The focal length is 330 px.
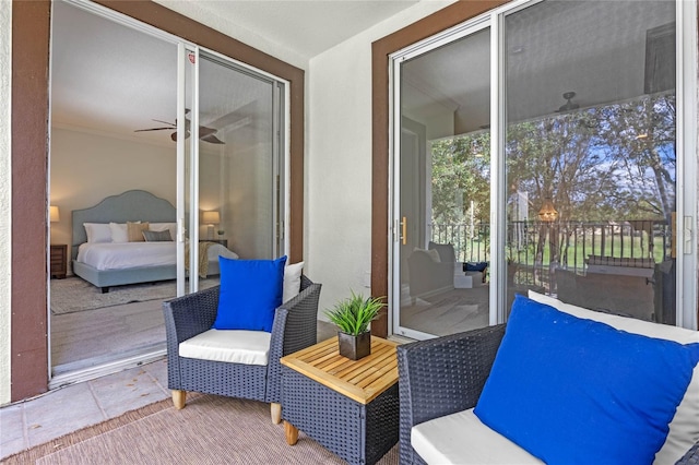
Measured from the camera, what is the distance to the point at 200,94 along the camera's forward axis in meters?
2.82

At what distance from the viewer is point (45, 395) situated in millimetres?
1989

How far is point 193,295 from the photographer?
6.57 ft

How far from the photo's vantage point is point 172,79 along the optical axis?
288 cm

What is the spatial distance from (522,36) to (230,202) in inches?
104

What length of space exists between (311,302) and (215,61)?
2.36m

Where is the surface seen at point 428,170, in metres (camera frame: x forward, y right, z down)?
(2.71, 0.65, -0.51)

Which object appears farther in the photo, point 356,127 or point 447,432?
point 356,127

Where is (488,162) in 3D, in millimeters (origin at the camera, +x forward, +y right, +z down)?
(2369, 1006, -509)

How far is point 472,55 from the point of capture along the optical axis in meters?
2.49

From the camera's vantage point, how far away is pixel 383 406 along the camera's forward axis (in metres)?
1.33

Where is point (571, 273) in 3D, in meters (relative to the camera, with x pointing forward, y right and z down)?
(2.04, 1.38, 0.25)

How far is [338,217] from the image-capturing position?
3.40m

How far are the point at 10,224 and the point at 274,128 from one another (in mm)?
2169

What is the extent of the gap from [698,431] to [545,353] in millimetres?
453

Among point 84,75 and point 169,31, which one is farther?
point 84,75

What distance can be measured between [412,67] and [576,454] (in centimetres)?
283

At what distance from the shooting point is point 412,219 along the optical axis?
2850mm

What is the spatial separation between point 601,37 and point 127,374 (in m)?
3.71

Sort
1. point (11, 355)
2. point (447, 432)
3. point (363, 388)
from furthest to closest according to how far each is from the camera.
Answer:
1. point (11, 355)
2. point (363, 388)
3. point (447, 432)

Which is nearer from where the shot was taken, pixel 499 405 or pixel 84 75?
pixel 499 405

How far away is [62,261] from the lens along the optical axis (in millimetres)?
4930

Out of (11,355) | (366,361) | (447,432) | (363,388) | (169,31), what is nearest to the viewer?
(447,432)
